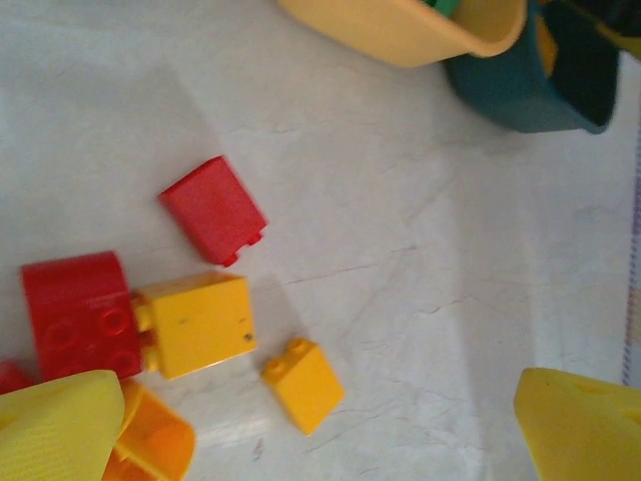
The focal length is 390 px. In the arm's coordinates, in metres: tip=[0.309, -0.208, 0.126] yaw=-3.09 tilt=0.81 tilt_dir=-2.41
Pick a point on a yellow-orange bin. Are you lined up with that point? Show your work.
Yellow-orange bin: at (402, 32)
Spot straight below the gripper: (195, 337)
Gap right in the picture ≈ 0.095 m
Gap up in the picture ≈ 0.140 m
Picture right, in the arm's axes = (cos(yaw), sin(yaw)) = (cos(-3.09), sin(-3.09)) = (-0.999, -0.052)
Picture up, in the arm's axes = (-sin(yaw), cos(yaw)) = (0.052, -0.999)
Move = gap right × picture right + gap up × picture up = 0.095 × (-0.999, -0.052) + 0.140 × (0.052, -0.999) = (-0.088, -0.145) m
Target = tip + move = (0.309, -0.208) + (-0.088, -0.145) = (0.221, -0.353) m
Length of the move = √((-0.088)² + (-0.145)²) = 0.170 m
Lined up (within 0.02 m)? 0.170 ≥ 0.02, so no
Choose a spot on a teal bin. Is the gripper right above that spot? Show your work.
Teal bin: at (506, 87)
Spot straight below the gripper: (195, 337)
Gap right in the picture ≈ 0.198 m
Gap up in the picture ≈ 0.138 m
Picture right, in the arm's axes = (cos(yaw), sin(yaw)) = (cos(-3.09), sin(-3.09)) = (-0.999, -0.052)
Picture up, in the arm's axes = (-sin(yaw), cos(yaw)) = (0.052, -0.999)
Move = gap right × picture right + gap up × picture up = 0.198 × (-0.999, -0.052) + 0.138 × (0.052, -0.999) = (-0.191, -0.148) m
Target = tip + move = (0.309, -0.208) + (-0.191, -0.148) = (0.118, -0.356) m
Length of the move = √((-0.191)² + (-0.148)²) = 0.242 m
Lined up (within 0.02 m)? 0.242 ≥ 0.02, so no
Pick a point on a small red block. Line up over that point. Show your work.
Small red block: at (210, 204)
Spot straight below the gripper: (195, 337)
Gap right in the picture ≈ 0.013 m
Gap up in the picture ≈ 0.052 m
Picture right, in the arm's axes = (cos(yaw), sin(yaw)) = (cos(-3.09), sin(-3.09)) = (-0.999, -0.052)
Picture up, in the arm's axes = (-sin(yaw), cos(yaw)) = (0.052, -0.999)
Move = gap right × picture right + gap up × picture up = 0.013 × (-0.999, -0.052) + 0.052 × (0.052, -0.999) = (-0.010, -0.053) m
Target = tip + move = (0.309, -0.208) + (-0.010, -0.053) = (0.299, -0.261) m
Length of the move = √((-0.010)² + (-0.053)²) = 0.054 m
Lined up before moving (within 0.02 m)? 0.054 ≥ 0.02, so no
